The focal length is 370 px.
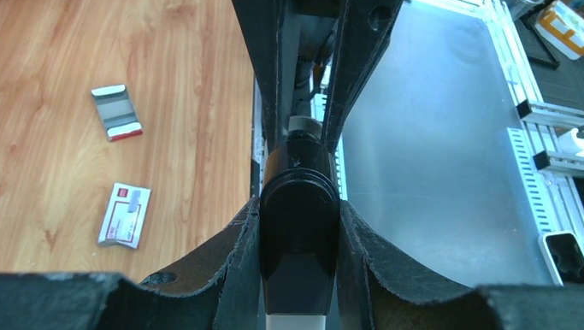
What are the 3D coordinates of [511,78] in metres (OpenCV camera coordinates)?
(0.447, -0.176, 0.732)

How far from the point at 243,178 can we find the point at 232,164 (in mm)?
23

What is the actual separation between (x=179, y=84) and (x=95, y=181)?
167 mm

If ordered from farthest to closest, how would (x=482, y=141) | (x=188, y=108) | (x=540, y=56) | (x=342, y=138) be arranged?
(x=540, y=56) > (x=482, y=141) > (x=342, y=138) > (x=188, y=108)

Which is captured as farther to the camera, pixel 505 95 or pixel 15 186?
pixel 505 95

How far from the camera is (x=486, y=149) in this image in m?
0.62

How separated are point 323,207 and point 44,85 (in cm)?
45.8

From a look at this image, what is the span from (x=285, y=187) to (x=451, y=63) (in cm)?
68.3

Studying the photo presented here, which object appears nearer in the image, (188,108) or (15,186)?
(15,186)

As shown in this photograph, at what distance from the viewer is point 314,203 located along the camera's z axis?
11.9 cm

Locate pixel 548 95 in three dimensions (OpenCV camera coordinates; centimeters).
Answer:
(160.4, -43.6, 223.8)

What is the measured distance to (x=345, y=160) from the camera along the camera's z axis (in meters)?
0.53

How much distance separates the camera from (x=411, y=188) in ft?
1.77

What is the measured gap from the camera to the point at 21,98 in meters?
0.43

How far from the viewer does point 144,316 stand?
42 mm

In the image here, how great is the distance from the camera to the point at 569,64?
2.48 meters

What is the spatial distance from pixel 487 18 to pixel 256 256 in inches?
35.11

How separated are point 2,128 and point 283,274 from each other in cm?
42.7

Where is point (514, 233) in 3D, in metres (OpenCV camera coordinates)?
(0.348, 0.108, 0.564)

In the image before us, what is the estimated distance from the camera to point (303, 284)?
0.13 metres

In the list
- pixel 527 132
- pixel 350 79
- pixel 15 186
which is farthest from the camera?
pixel 527 132

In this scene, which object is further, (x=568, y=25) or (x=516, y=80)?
(x=568, y=25)

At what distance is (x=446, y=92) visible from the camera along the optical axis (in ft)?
2.15
